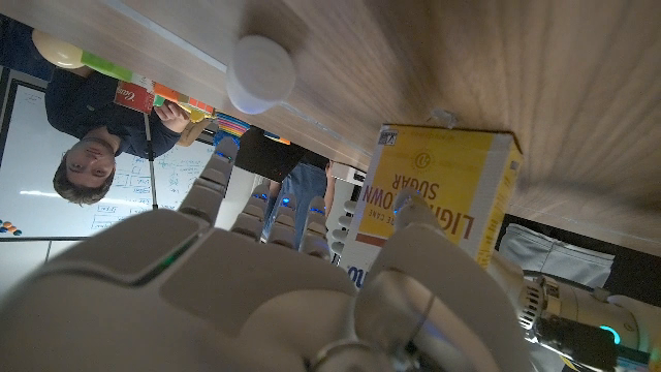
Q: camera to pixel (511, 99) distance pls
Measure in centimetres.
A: 10.1
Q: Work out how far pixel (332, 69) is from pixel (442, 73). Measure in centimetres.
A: 5.8
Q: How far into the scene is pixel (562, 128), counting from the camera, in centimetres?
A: 11.1
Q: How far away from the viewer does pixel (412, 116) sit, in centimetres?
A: 15.7
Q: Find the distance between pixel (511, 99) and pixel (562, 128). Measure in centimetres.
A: 3.6
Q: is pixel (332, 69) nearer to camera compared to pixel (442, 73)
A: no
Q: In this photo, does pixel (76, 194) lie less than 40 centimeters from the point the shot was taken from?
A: no
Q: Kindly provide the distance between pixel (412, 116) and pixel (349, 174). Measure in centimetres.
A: 58.4
